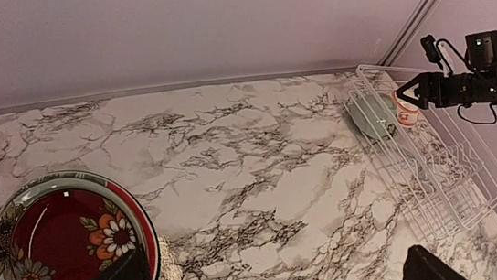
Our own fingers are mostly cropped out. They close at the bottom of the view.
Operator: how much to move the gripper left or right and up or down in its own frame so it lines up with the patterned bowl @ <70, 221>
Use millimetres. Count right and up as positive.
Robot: (-242, -159)
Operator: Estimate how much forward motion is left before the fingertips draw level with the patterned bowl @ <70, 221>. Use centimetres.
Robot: 15.1
